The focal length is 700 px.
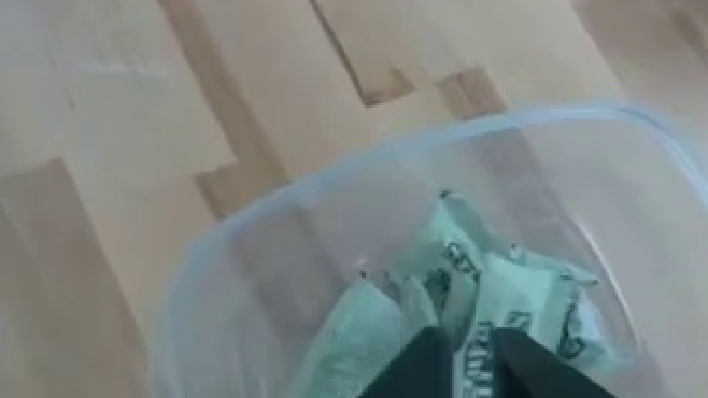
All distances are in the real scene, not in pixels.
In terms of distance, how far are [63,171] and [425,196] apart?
0.338 ft

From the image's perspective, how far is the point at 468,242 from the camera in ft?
0.634

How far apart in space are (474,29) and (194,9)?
3.58 inches

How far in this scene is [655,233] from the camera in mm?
220

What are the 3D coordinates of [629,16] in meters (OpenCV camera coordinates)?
(0.100, -0.066, 0.250)

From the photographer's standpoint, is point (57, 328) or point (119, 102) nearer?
point (57, 328)

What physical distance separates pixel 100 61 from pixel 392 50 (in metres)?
0.089

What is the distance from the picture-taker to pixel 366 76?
0.743ft

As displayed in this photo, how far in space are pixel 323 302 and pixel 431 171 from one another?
0.054m

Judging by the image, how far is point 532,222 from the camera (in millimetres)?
215

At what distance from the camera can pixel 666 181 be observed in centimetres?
22.7

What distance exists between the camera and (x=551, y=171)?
0.223m

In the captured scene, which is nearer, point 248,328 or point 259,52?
point 248,328

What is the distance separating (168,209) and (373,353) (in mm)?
71

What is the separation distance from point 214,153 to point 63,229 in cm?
4.6

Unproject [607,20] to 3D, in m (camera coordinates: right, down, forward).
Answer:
(0.091, -0.064, 0.248)

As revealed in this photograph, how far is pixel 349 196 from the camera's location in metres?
0.211

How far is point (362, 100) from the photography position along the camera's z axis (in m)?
0.223

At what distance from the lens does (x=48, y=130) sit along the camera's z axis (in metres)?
0.207

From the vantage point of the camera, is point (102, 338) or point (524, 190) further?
point (524, 190)

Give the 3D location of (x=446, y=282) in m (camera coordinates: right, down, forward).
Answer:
(0.026, 0.023, 0.191)
